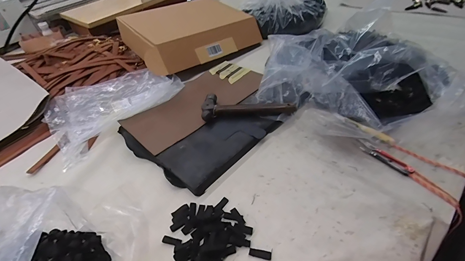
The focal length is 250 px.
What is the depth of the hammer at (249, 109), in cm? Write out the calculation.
Edges: (201, 114), (296, 106)
Real span across the line of sight ≈ 20.9 cm
Apparent span = √((296 - 201)² + (114 - 106)²) = 95 px
Depth = focal length · real span / apparent span = 250 · 20.9 / 95 = 55.0 cm
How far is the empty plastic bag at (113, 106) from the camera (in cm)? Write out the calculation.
Edges: (63, 168), (184, 85)
Real span across the line of sight ≈ 36.3 cm
Apparent span = √((184 - 63)² + (168 - 85)²) = 147 px
Depth = focal length · real span / apparent span = 250 · 36.3 / 147 = 61.7 cm
